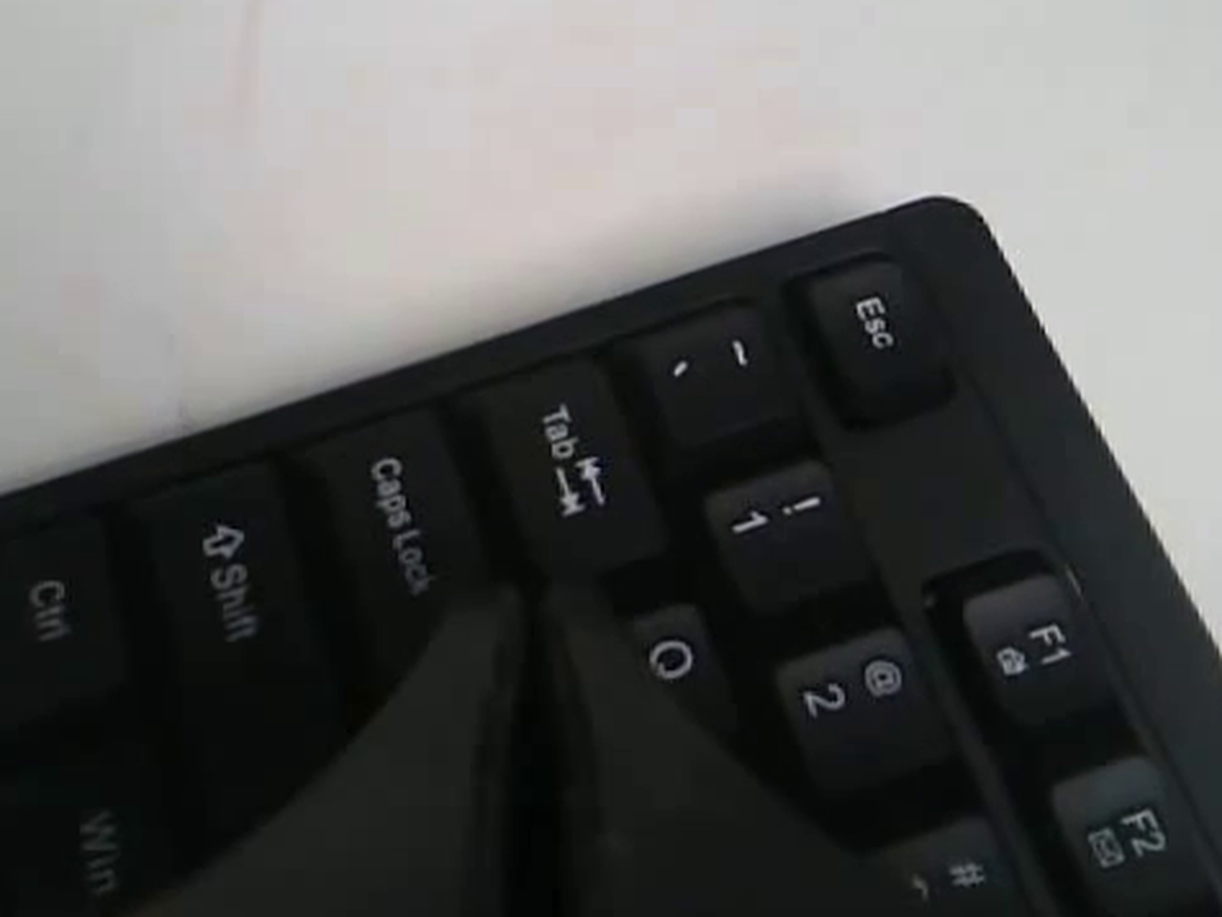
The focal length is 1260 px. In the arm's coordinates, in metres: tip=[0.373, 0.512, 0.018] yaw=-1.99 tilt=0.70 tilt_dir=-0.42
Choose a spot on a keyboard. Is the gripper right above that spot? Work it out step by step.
Keyboard: at (848, 466)
Where the gripper would land: (518, 758)
Offset right in the picture ≈ 0.036 m
Offset up in the picture ≈ 0.030 m
Picture right, in the arm's axes = (cos(yaw), sin(yaw)) = (cos(-1.99), sin(-1.99)) = (-0.407, -0.913)
Picture up, in the arm's axes = (-sin(yaw), cos(yaw)) = (0.913, -0.407)
Move = offset right × picture right + offset up × picture up = 0.036 × (-0.407, -0.913) + 0.030 × (0.913, -0.407) = (0.013, -0.045) m
Target = tip + move = (0.373, 0.512) + (0.013, -0.045) = (0.386, 0.467) m
Distance to move = √(0.013² + (-0.045)²) = 0.047 m
Lined up (within 0.02 m)? 0.047 ≥ 0.02, so no
